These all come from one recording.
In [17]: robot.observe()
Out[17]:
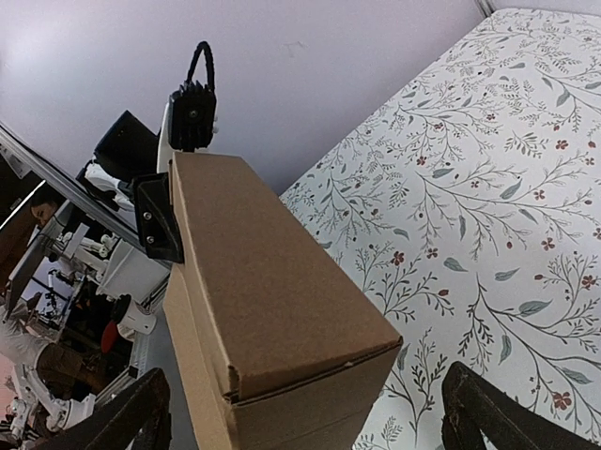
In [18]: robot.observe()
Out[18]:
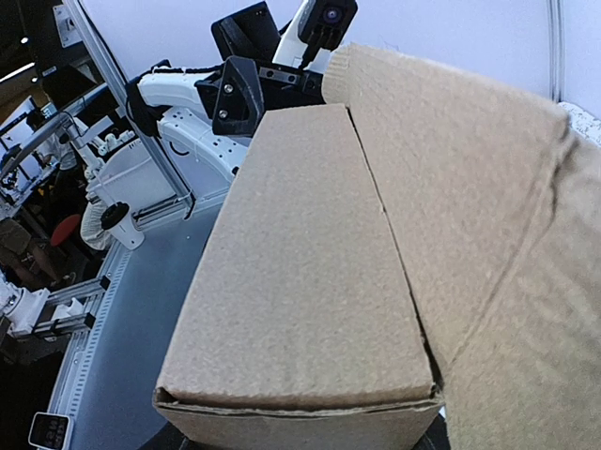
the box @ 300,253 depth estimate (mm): 73
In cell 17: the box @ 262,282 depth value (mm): 97
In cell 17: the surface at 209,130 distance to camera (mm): 249
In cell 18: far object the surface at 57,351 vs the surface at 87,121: surface at 87,121
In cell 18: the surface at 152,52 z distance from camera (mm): 560
